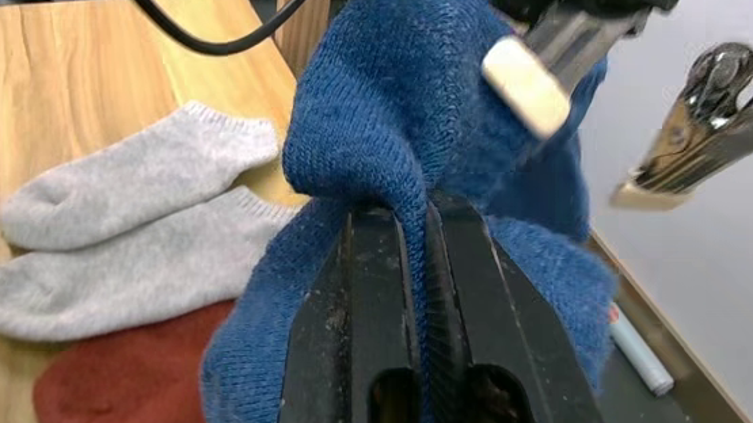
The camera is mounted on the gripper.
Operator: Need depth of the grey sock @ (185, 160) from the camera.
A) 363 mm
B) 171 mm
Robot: A
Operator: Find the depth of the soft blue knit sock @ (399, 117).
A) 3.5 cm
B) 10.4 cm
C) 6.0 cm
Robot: B
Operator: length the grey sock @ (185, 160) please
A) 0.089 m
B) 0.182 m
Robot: B
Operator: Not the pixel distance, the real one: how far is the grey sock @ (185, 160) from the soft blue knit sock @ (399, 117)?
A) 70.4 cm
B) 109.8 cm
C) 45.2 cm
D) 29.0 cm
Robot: D
